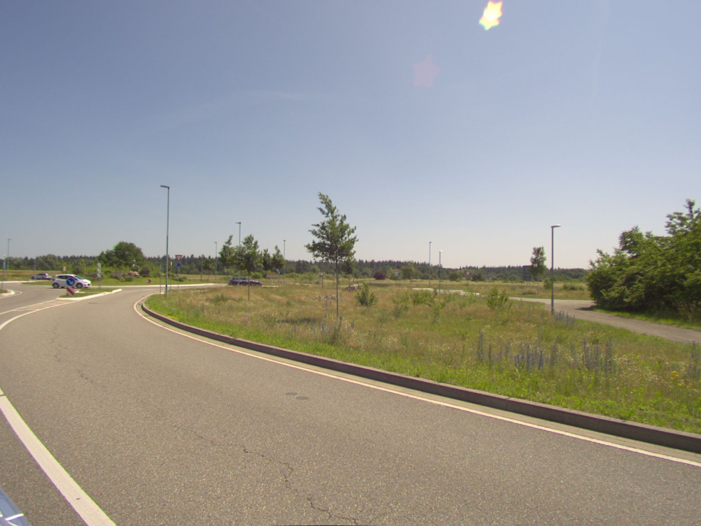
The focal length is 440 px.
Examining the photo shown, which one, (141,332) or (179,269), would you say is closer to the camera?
(141,332)

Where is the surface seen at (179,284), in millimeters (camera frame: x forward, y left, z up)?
(63905, 25582, -3045)

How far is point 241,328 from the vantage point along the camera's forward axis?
14399 mm

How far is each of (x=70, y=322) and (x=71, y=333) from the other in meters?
4.20

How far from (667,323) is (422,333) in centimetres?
1570

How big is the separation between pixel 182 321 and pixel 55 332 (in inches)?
169

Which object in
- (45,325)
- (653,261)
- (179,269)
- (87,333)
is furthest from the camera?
(179,269)

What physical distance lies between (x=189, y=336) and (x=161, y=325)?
12.6ft

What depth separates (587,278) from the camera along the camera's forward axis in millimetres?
35858

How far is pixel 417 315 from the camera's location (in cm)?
2165

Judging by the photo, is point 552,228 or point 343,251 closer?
point 343,251

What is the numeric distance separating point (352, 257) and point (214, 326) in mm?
7076

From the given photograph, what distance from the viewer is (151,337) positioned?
11.8 m

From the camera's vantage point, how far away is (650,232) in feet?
116

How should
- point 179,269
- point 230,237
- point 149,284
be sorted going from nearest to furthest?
point 230,237 → point 179,269 → point 149,284

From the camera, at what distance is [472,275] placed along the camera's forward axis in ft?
210

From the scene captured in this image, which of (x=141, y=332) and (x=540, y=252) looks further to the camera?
(x=540, y=252)

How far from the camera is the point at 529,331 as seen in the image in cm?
1626

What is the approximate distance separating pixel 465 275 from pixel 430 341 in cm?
5219

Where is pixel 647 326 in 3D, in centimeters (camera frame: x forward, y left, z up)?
(2195, -1425, -298)

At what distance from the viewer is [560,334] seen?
52.2 ft

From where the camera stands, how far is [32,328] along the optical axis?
42.5 feet

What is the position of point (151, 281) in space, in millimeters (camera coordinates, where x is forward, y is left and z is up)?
(55903, 26104, -2301)
